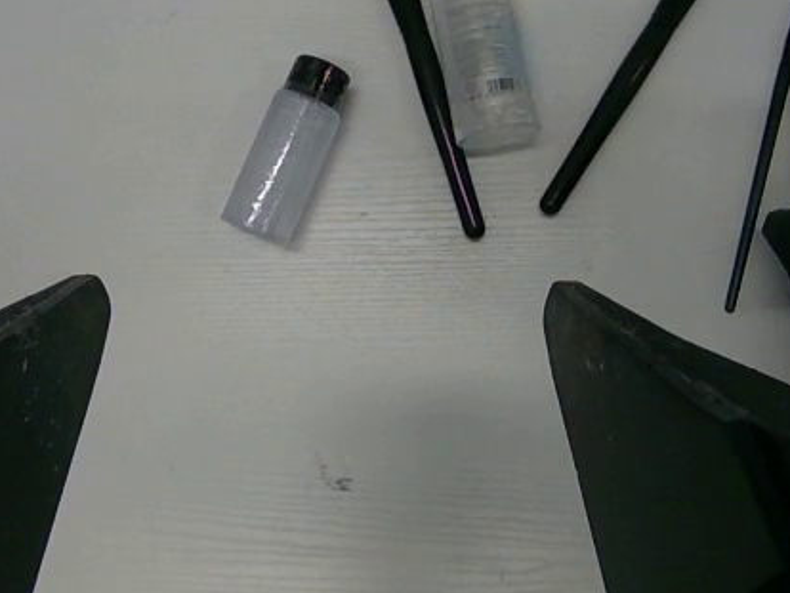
Would a block dropped immediately to the image-left of the fan brush seen at <405, 21> crowd the space between the fan brush seen at <405, 21> and the black-capped vial seen at <285, 147>?
Answer:
yes
Which image half, right or left, should the arm drop a lid in so it shares a side with the long brush seen at <642, 60>?
Answer:
right
If the gripper swept sideways toward the long brush seen at <642, 60>, which of its sides, left or right, would the gripper reach first, as seen from the camera?
Answer:
left
The arm sets a ruler down so it separates the black-capped vial seen at <285, 147> from the fan brush seen at <405, 21>. Which side of the ruler is the black-capped vial seen at <285, 147> on in the image, right or left?
Answer:
left
If a printer prints this photo starting from its top edge, which of the fan brush seen at <405, 21> or the black-capped vial seen at <285, 147> gets printed first?
Answer:
the fan brush
